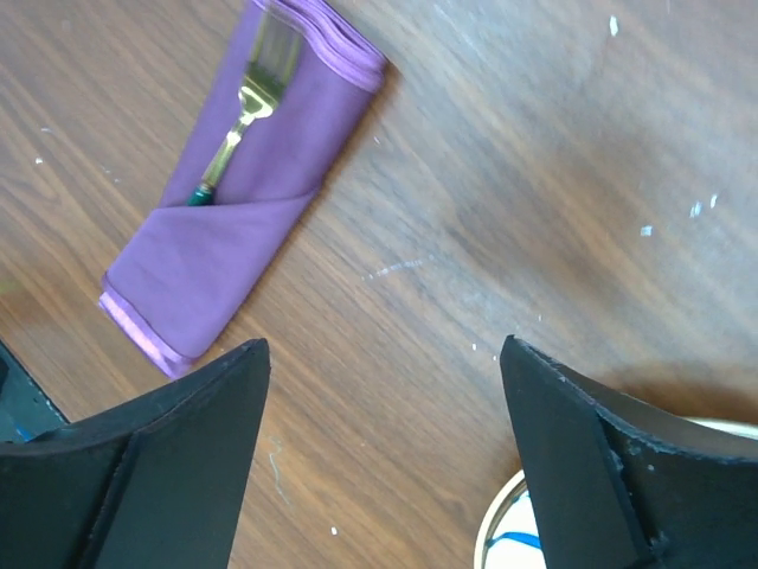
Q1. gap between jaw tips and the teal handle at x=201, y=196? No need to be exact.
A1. about 18 centimetres

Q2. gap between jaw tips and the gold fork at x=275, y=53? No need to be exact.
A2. about 17 centimetres

